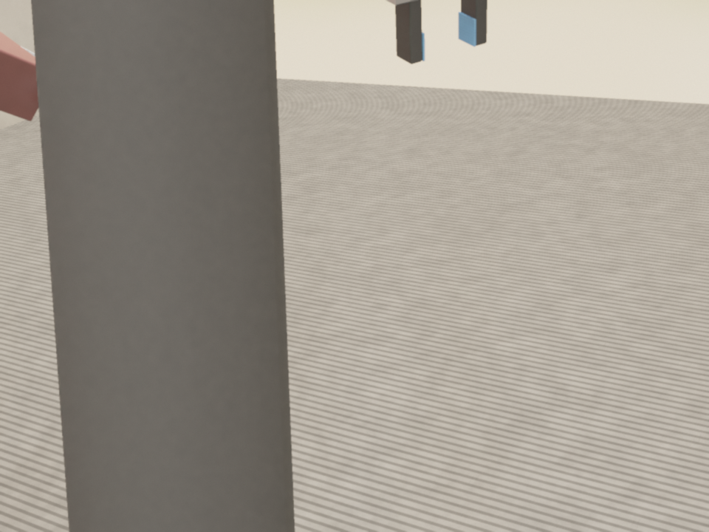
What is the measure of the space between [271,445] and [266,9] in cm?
10.6

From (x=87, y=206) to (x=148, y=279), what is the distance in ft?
0.072

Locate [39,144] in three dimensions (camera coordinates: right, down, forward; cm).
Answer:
(-136.2, -52.5, 491.7)

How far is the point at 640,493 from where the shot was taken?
2.070 m

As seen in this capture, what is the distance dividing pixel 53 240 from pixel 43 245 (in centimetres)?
351.4

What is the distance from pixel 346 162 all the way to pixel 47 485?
2.205 m

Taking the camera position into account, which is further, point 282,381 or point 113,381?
point 282,381

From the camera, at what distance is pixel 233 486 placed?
27.3 centimetres

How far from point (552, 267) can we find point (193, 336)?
289.8cm

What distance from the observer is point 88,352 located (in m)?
0.267

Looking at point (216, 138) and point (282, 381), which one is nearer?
point (216, 138)

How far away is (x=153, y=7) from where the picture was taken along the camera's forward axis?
251 millimetres

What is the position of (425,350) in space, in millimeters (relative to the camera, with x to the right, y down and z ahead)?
(167, 201, 2698)

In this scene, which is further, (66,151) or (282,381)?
(282,381)

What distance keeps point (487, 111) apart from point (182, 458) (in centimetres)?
456.9

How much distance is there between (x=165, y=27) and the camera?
25.2 cm

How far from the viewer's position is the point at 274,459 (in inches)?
11.15

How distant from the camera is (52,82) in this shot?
262 mm

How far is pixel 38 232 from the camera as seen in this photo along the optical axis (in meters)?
3.792

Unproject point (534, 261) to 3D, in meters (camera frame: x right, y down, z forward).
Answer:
(0.500, -0.013, 3.160)

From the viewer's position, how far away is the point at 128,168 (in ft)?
0.839
